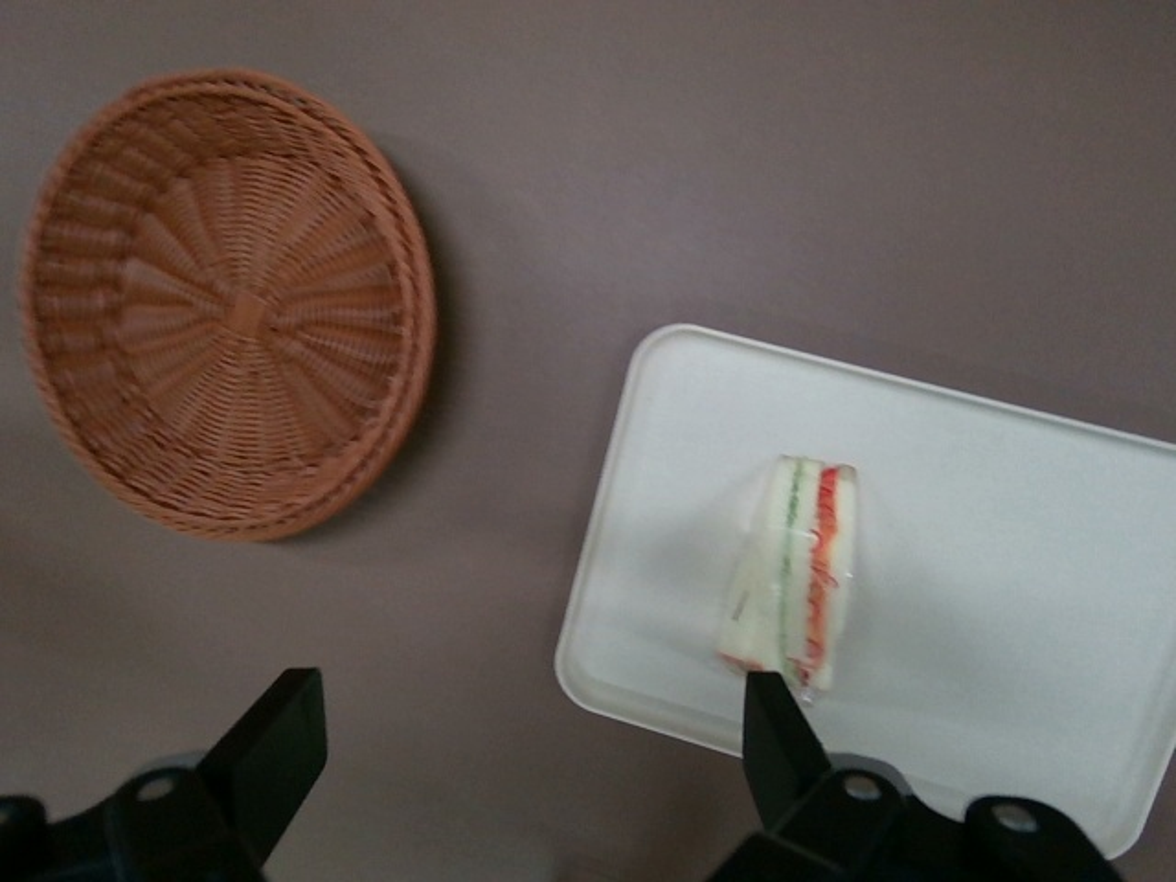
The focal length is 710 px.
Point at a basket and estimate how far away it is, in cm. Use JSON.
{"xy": [226, 283], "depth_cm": 48.9}
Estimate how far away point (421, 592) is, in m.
0.503
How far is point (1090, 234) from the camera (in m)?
0.413
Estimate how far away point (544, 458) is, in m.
0.479
